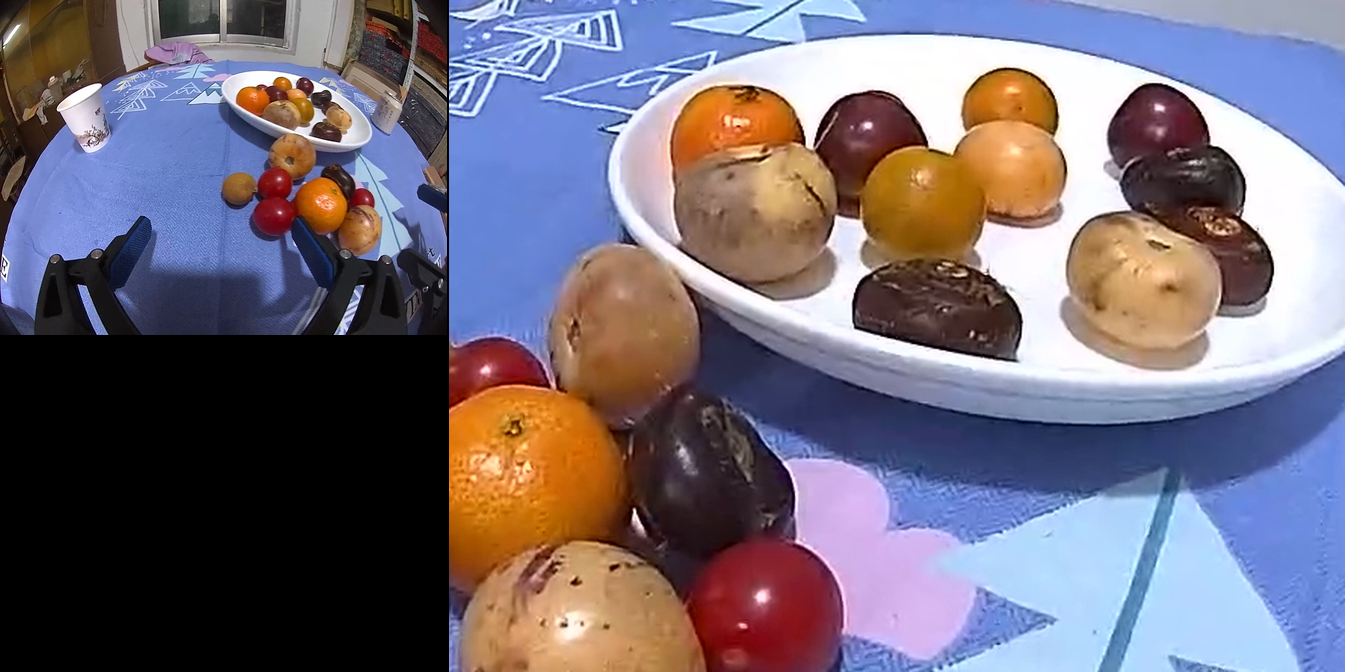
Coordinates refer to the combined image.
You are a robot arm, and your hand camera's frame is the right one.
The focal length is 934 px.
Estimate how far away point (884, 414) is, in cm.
24.2
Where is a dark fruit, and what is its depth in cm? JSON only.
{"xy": [711, 469], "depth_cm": 18.1}
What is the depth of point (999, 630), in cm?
19.0
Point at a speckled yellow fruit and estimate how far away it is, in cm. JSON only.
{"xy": [585, 665], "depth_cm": 14.1}
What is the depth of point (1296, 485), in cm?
22.3
